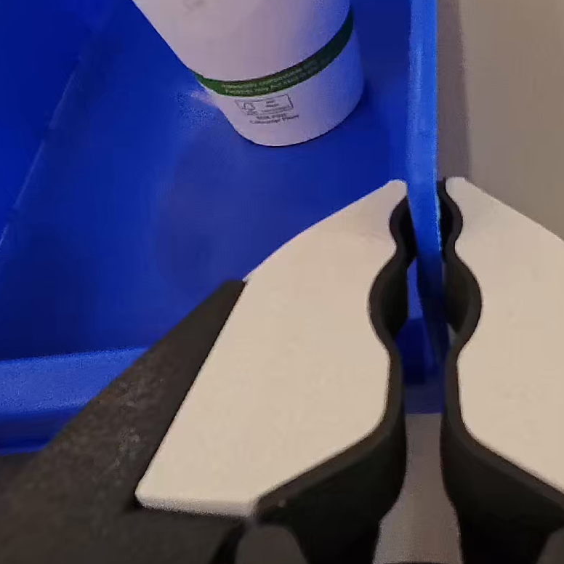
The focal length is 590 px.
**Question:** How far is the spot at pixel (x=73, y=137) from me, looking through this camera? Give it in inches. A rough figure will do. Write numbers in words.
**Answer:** twelve inches

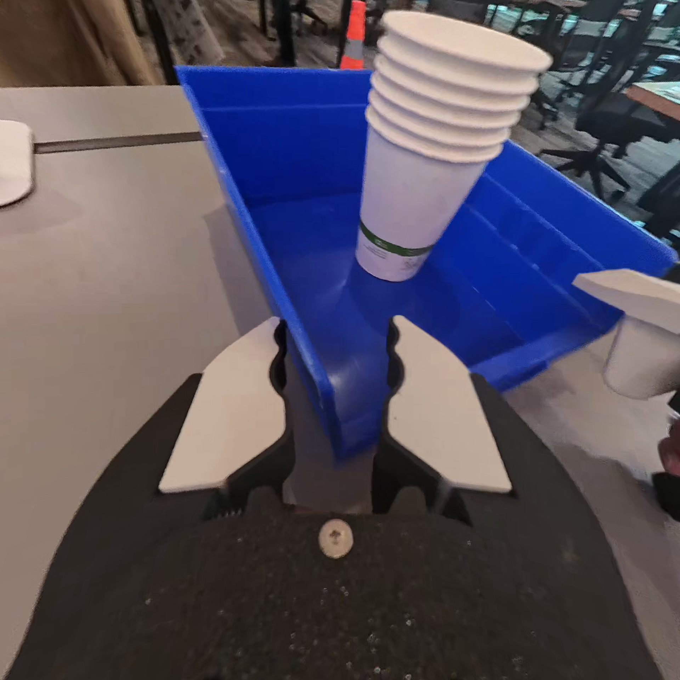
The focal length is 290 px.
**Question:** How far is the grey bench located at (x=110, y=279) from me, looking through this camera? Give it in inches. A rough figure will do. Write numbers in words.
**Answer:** nine inches

